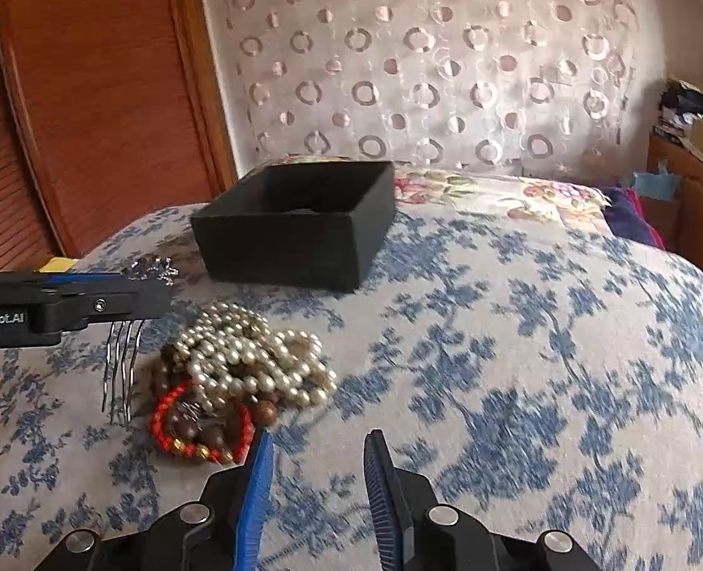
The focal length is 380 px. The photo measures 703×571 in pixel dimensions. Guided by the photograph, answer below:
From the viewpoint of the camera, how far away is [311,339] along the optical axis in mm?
213

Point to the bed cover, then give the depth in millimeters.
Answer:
[570, 395], 171 millimeters

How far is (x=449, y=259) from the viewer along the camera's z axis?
29.1 cm

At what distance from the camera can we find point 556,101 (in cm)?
165.9

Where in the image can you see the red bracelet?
(171,426)

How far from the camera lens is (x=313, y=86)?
202.3 centimetres

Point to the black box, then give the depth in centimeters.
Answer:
(302, 226), 24.5 centimeters

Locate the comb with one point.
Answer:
(124, 357)

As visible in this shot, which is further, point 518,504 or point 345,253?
point 345,253

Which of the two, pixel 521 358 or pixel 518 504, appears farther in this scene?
pixel 521 358

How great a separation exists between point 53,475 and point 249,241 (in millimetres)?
201

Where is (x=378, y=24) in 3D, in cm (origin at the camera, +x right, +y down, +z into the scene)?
(17.7, -142.7, 172.7)

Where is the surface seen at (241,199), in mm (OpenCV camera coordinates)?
(-96, -79, 329)

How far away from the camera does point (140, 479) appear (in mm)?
147

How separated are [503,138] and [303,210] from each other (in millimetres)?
1932

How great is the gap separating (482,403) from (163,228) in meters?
0.406

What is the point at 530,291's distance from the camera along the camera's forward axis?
0.814ft

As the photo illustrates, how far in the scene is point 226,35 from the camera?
1920 millimetres

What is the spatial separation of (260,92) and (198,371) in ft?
7.684

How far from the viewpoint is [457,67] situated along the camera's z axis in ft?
5.755

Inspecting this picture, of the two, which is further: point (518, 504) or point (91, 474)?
point (91, 474)
